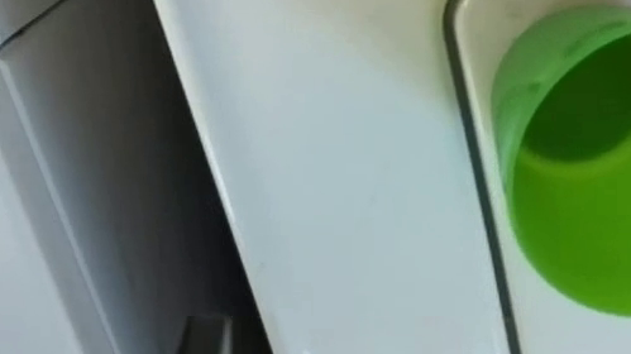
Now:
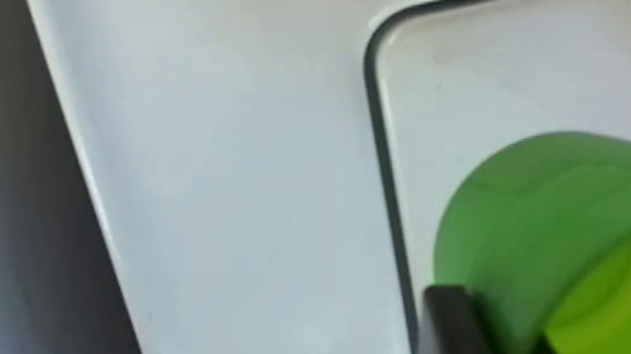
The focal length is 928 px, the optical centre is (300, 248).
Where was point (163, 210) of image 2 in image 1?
[270, 167]
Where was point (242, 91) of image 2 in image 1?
[336, 54]
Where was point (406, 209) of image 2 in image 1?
[486, 153]
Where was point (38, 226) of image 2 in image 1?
[133, 214]
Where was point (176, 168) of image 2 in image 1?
[281, 128]
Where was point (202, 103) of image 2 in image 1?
[302, 67]
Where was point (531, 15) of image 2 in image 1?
out of view
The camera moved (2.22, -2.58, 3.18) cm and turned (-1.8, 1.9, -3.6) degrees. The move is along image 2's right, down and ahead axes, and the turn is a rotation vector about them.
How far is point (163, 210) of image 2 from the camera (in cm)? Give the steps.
In image 1: (270, 167)
Lens distortion: small
Corrected for the turn = (270, 167) rotated by (1.8, -1.9, 3.6) degrees = (245, 135)
Parallax in x = 245 − 163 = 82 px
Pixels from centre = 245 − 300 = -55 px
Depth = (focal length × move right − pixels from centre × move ahead) / parallax = (928 × 2.22 − (-55) × 3.18) / 82 = (2060.16 − (-174.9)) / 82 = 2235.06 / 82 = 27.3 cm
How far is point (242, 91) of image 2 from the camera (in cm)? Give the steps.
In image 1: (336, 54)
Lens distortion: small
Corrected for the turn = (336, 54) rotated by (1.8, -1.9, 3.6) degrees = (318, 25)
Parallax in x = 318 − 242 = 76 px
Pixels from centre = 318 − 300 = 18 px
Depth = (focal length × move right − pixels from centre × move ahead) / parallax = (928 × 2.22 − 18 × 3.18) / 76 = (2060.16 − 57.24) / 76 = 2002.92 / 76 = 26.4 cm
